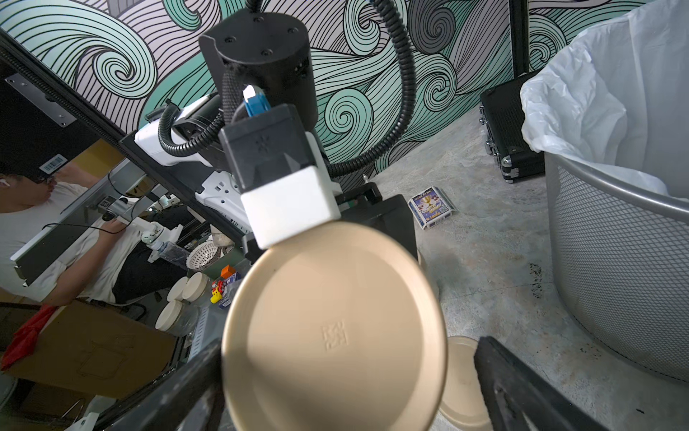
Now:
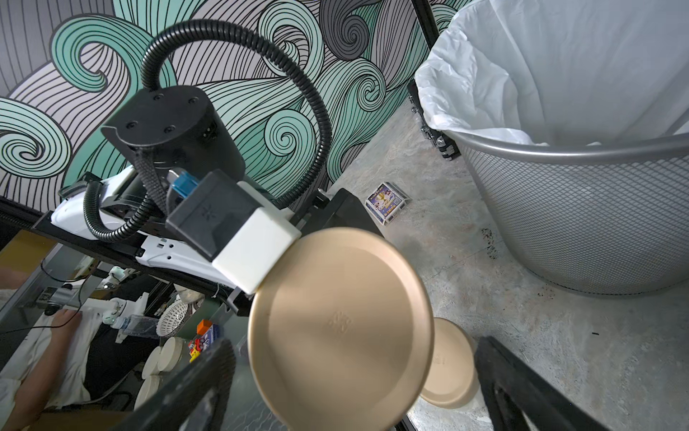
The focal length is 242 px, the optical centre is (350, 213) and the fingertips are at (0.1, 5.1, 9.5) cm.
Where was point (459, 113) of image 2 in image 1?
[565, 139]
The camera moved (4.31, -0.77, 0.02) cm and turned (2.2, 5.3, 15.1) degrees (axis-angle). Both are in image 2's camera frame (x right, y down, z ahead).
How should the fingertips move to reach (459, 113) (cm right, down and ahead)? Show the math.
In image 1: (565, 139)
Lens distortion: small
Corrected for the turn = (565, 139) rotated by (-2.2, -5.3, -15.1) degrees = (503, 108)
Disparity in x = 503 - 459 = 44 px
Pixels from centre = 503 - 350 = 153 px
Depth = (focal length × move right - pixels from centre × move ahead) / disparity = (242 × 4.31 - 153 × 0.02) / 44 = (1043.02 - 3.06) / 44 = 1039.96 / 44 = 23.6 cm
Right of the camera ≈ 10.5 cm
Down from the camera ≈ -9.1 cm
Offset = (right, down, depth) - fingertips = (10.5, -9.1, 23.6) - (0.1, 5.1, 9.5) = (10.4, -14.2, 14.1) cm
Between the fingers? no
